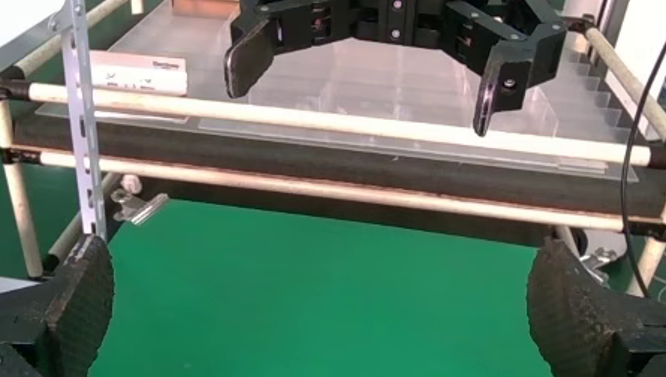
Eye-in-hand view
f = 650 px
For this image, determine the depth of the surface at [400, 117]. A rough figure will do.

123 centimeters

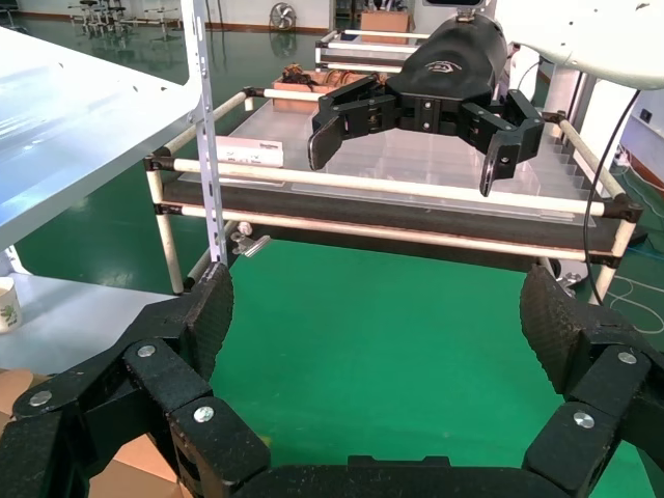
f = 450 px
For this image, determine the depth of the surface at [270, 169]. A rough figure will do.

113 centimeters

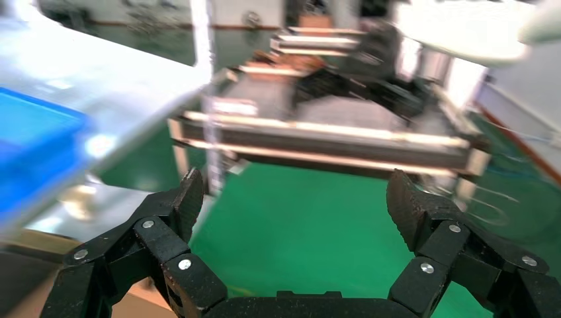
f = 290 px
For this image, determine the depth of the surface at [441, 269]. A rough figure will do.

8 centimeters

